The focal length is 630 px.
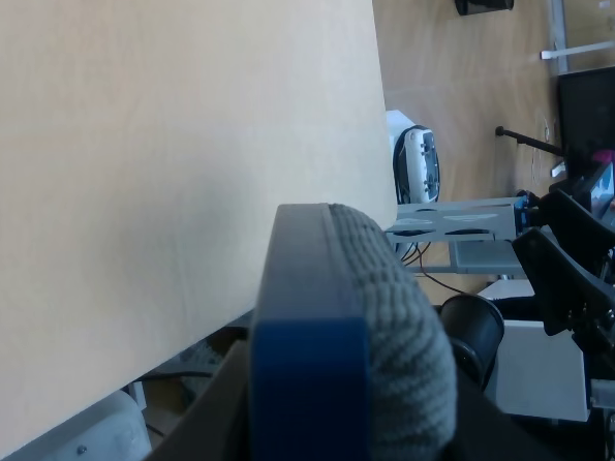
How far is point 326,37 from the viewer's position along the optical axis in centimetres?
74.7

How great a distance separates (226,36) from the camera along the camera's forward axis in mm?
588

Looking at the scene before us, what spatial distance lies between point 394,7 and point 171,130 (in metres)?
2.718

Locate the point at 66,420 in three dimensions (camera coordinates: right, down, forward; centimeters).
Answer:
(-16.2, 12.8, 42.9)

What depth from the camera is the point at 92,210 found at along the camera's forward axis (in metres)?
0.451

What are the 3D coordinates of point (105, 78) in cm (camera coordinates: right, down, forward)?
(-14.7, -11.1, 46.6)

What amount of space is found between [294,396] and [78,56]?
16.76 inches

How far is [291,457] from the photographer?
3.09 inches

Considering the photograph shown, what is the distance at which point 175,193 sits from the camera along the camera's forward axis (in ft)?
1.712

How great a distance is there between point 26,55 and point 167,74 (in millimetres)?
128

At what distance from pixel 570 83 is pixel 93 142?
493.5cm

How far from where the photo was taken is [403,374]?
7.8 centimetres

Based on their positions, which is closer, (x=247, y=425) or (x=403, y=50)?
(x=247, y=425)

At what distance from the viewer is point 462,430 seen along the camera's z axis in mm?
83

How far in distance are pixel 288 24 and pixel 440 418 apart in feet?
2.123

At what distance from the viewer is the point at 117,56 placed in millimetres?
476

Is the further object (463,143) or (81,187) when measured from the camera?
(463,143)

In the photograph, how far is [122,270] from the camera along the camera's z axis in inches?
18.57

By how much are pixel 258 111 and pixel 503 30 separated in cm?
434.4

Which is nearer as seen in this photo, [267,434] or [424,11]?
[267,434]

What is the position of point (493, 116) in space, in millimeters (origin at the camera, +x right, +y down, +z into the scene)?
(1255, -771, 4268)

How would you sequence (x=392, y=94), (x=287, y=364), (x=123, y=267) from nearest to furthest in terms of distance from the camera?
(x=287, y=364) → (x=123, y=267) → (x=392, y=94)

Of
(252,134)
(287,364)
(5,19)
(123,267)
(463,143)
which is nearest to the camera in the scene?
(287,364)
